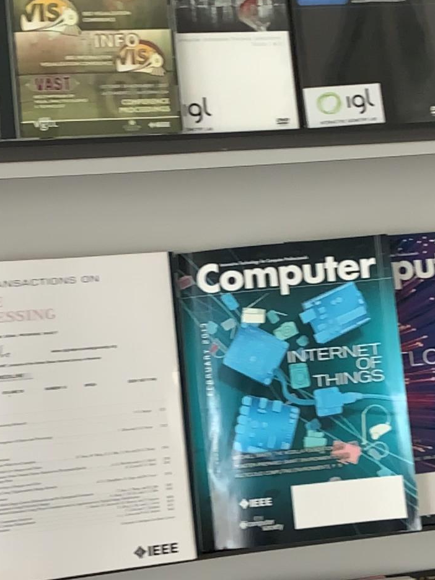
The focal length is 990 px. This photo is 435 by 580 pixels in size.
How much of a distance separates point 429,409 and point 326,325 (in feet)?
0.42

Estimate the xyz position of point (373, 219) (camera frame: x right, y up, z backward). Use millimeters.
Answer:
(154, 70, -970)

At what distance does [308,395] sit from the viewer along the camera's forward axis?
2.98ft

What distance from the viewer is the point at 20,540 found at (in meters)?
0.85

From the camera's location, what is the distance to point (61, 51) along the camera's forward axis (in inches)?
30.8

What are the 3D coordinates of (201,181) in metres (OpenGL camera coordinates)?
(-0.02, 0.10, -0.96)

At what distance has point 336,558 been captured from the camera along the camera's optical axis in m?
1.05

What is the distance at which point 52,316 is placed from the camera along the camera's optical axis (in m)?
0.89

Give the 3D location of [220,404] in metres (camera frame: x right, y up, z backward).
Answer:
(0.00, -0.11, -0.91)

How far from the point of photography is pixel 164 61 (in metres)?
0.80

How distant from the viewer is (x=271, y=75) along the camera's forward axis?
2.66ft

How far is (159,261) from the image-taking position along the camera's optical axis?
92 cm

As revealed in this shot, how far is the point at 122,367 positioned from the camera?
889 mm
